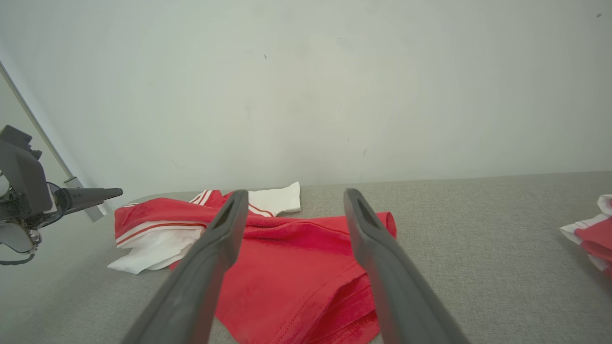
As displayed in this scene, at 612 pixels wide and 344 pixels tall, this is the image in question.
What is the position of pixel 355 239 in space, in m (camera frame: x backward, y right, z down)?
(-0.090, 0.018, 0.025)

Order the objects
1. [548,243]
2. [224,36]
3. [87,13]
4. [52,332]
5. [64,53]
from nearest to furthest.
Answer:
[548,243]
[52,332]
[224,36]
[87,13]
[64,53]

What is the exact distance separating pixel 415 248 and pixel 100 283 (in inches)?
15.54

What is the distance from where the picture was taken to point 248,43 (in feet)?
1.64

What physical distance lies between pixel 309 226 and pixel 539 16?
0.48 meters

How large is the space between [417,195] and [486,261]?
5.28 inches

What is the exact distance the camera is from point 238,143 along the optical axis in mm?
617

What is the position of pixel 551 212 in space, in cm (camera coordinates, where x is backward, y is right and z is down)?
(-26.1, 27.7, 4.5)

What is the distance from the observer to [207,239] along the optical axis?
7.8 cm

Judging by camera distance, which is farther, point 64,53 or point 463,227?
point 64,53

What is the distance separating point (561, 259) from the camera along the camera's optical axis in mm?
206

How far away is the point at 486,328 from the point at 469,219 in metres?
0.13

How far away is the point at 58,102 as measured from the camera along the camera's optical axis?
0.74 meters

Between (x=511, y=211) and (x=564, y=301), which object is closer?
(x=564, y=301)

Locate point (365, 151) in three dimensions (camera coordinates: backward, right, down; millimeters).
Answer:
(-535, 132, -44)

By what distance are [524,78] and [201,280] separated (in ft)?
1.81

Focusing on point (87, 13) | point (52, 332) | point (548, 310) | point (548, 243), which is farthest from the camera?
point (87, 13)

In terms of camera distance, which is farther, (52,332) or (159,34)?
(159,34)

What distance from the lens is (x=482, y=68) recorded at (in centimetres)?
40.7

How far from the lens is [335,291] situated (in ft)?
0.61

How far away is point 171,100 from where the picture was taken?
0.62 m

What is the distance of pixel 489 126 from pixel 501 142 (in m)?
0.04

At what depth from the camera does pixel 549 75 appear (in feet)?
1.26
